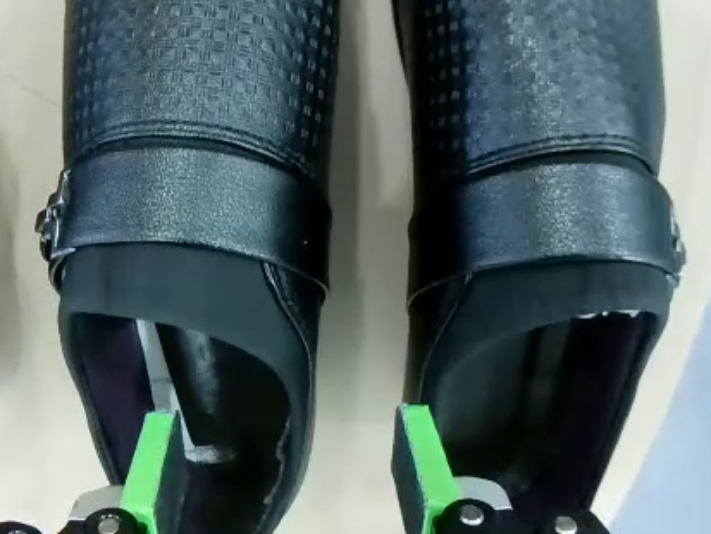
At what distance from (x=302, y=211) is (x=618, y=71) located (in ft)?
0.290

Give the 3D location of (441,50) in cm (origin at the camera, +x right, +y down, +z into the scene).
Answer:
(2.3, -5.6, 15.7)

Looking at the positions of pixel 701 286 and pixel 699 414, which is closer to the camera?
pixel 701 286

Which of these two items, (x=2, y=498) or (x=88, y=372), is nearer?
(x=88, y=372)

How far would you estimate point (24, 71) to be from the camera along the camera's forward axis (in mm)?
197

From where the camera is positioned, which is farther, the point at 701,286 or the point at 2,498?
the point at 2,498

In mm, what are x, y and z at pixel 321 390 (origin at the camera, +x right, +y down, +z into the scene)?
(-14, 52, 262)

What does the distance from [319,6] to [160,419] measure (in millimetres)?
113

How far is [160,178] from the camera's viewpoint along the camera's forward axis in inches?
5.25

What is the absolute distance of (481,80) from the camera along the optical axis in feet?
0.485

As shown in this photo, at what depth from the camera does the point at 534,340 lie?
0.214 meters

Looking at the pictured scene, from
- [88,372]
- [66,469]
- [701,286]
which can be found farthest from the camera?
[66,469]

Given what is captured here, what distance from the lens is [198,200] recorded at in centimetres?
13.4

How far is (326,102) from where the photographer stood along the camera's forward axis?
0.551 feet

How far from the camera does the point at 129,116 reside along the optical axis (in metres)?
0.138

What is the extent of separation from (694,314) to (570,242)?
162 mm

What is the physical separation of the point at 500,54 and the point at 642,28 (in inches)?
1.87

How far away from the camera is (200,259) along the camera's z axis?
13.3 centimetres

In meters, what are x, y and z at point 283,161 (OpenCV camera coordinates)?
(-0.017, -0.026, 0.149)

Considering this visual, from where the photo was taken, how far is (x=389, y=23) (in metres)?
0.197

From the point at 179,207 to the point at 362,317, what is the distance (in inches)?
4.95

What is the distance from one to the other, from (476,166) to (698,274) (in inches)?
6.10

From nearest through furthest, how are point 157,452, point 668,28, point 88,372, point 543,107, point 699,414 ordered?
1. point 157,452
2. point 543,107
3. point 88,372
4. point 668,28
5. point 699,414
